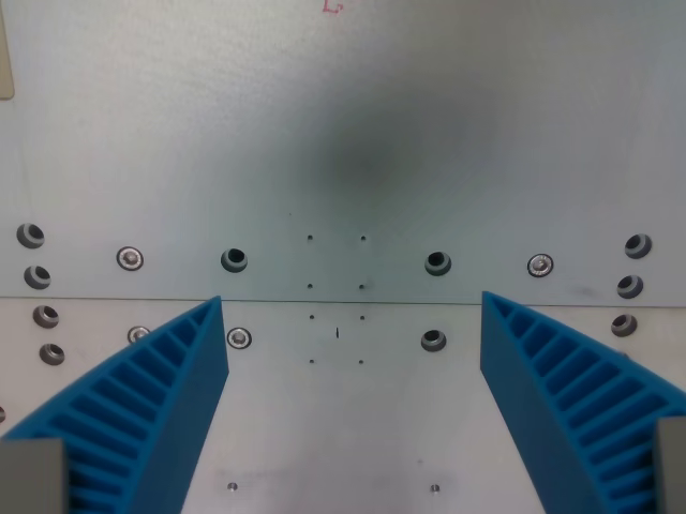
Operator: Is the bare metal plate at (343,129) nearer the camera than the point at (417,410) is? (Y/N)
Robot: Y.
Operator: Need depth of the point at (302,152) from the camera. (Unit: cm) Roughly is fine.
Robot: It's roughly 42 centimeters from the lens.
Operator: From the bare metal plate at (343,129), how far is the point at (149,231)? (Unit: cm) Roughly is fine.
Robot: Around 15 centimeters, point to point.
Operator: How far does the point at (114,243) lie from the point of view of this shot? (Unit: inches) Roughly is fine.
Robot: About 17 inches.
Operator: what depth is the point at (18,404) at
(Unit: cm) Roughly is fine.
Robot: It's 50 centimeters away.
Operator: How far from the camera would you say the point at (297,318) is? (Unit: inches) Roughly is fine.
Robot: I'd estimate 18 inches.
